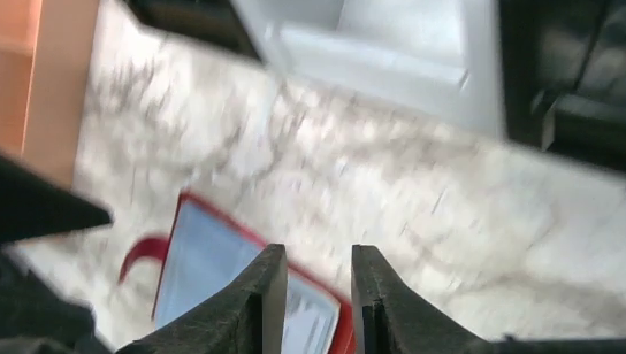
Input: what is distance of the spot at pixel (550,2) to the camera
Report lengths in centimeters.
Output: That's 13.3 centimeters.
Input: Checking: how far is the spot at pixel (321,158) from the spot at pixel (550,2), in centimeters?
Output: I'd say 15.1 centimeters.
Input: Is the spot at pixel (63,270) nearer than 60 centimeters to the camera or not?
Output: Yes.
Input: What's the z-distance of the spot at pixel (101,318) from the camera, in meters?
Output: Looks like 0.419 meters.
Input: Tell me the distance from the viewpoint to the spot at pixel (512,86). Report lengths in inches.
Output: Its depth is about 5.9 inches.
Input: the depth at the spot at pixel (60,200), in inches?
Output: Roughly 11.2 inches.
